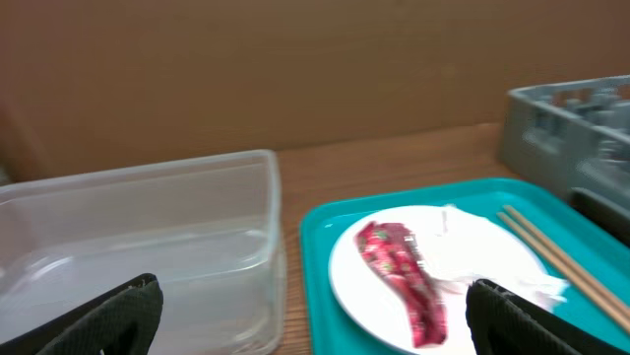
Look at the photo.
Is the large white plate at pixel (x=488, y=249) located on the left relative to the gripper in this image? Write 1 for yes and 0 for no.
0
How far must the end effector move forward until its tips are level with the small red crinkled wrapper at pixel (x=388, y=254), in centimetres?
17.5
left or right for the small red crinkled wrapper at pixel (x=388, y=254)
right
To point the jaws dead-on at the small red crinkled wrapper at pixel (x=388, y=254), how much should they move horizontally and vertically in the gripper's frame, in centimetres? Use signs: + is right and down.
(7.1, 13.1)
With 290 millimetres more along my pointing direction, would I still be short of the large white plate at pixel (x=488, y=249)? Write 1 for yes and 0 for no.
0
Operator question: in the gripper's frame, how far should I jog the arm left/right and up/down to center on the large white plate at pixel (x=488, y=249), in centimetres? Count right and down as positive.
(16.8, 12.5)
